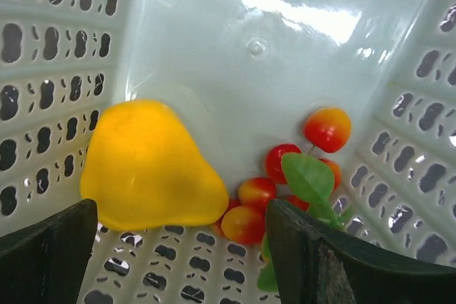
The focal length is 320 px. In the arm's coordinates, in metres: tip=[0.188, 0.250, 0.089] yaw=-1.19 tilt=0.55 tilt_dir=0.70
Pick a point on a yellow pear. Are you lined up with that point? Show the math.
Yellow pear: at (150, 166)
Going straight down, the gripper lands at: (191, 182)
Error right in the image ≈ -0.019 m
Error up in the image ≈ 0.013 m
Image right, in the arm's axes = (cos(yaw), sin(yaw)) = (cos(-1.19), sin(-1.19)) = (0.372, -0.928)
Image up, in the arm's axes = (-sin(yaw), cos(yaw)) = (0.928, 0.372)
Move = error right · image right + error up · image up = -0.019 · (0.372, -0.928) + 0.013 · (0.928, 0.372) = (0.005, 0.022) m
New position = tip + move = (0.188, 0.250) + (0.005, 0.022) = (0.193, 0.272) m
Distance to move = √(0.005² + 0.022²) = 0.023 m
Lined up (within 0.02 m)? 0.023 ≥ 0.02, so no
